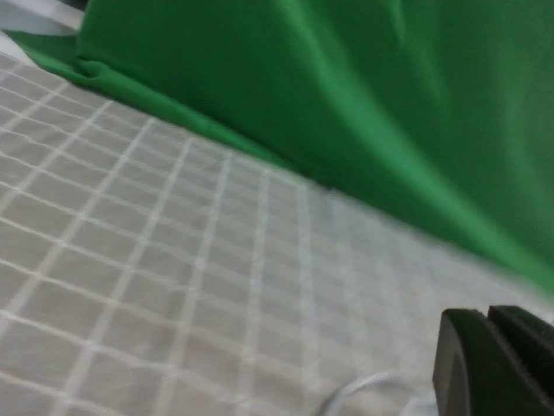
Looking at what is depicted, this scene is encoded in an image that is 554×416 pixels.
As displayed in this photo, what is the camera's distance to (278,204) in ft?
1.904

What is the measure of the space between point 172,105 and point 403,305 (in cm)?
35.5

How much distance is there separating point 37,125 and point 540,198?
23.10 inches

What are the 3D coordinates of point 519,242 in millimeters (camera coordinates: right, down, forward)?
(317, 45, 693)

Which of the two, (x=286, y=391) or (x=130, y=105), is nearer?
(x=286, y=391)

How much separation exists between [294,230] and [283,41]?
0.206 meters

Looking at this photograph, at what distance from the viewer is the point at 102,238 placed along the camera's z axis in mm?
411

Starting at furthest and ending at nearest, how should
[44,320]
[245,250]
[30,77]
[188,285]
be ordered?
[30,77]
[245,250]
[188,285]
[44,320]

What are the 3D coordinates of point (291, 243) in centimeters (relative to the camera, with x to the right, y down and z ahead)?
(1.4, 3.5, 52.1)

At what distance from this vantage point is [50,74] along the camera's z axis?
63.2 centimetres

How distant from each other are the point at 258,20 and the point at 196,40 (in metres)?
0.076

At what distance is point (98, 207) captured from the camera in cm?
44.3

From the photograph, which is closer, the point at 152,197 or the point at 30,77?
the point at 152,197

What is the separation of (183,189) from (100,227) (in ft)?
0.388

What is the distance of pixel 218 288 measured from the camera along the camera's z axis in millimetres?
416

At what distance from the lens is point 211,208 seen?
518 millimetres

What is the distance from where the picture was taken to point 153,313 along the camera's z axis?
0.366 meters

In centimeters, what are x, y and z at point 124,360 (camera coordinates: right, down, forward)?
(-9.2, 9.3, 32.2)

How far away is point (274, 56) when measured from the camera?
58.7 cm

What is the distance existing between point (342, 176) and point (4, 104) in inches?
14.79

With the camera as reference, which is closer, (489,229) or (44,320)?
(44,320)

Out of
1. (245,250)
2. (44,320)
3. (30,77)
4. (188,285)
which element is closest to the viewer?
(44,320)

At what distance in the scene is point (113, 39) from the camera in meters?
0.619
